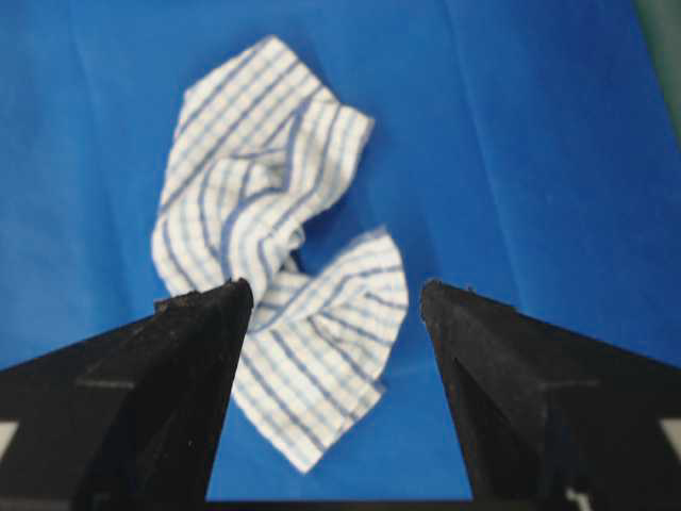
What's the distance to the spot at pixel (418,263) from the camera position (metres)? 0.506 m
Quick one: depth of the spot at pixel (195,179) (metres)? 0.497 m
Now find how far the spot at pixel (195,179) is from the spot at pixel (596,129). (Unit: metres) 0.308 m
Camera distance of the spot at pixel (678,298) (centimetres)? 51.5 cm
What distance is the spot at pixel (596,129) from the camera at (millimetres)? 535 mm
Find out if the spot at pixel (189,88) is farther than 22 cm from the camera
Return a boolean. True
